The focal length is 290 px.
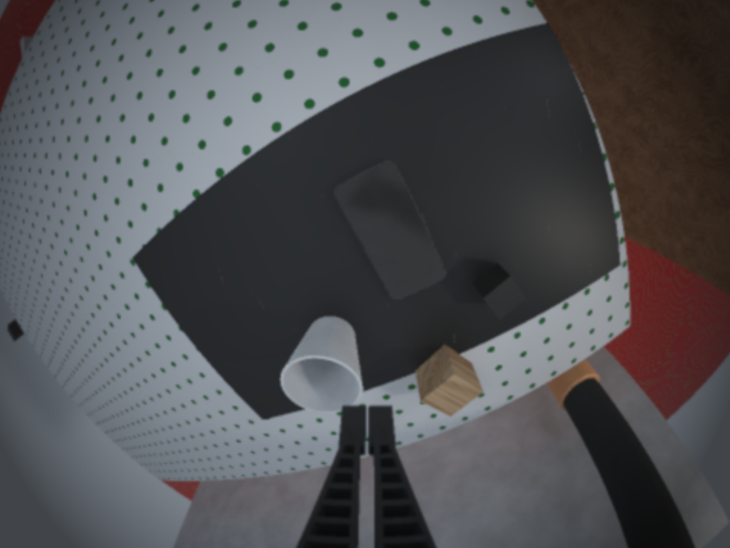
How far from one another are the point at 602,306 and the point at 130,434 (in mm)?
1120

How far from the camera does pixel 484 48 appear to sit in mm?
221

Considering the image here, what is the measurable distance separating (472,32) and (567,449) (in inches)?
26.30

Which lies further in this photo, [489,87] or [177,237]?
[177,237]

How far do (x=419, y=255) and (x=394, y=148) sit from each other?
0.115 metres

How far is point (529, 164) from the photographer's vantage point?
0.269m

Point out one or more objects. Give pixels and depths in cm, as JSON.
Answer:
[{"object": "block", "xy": [448, 382], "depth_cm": 31.5}, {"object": "cup", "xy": [324, 376], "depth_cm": 33.5}]

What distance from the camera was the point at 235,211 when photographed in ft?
0.981

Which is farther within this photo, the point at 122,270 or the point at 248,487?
the point at 248,487

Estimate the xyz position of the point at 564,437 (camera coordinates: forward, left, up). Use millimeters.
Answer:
(412, -392, -321)

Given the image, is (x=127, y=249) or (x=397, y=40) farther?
(x=127, y=249)

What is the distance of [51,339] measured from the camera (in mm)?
425

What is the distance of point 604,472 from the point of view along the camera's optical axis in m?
0.236

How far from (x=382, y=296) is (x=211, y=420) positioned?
424 millimetres

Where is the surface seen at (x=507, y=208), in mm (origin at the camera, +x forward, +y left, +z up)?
(290, -159, 72)

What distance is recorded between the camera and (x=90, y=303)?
36.4cm

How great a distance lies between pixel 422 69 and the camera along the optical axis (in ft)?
0.775

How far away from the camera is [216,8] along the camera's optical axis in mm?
199
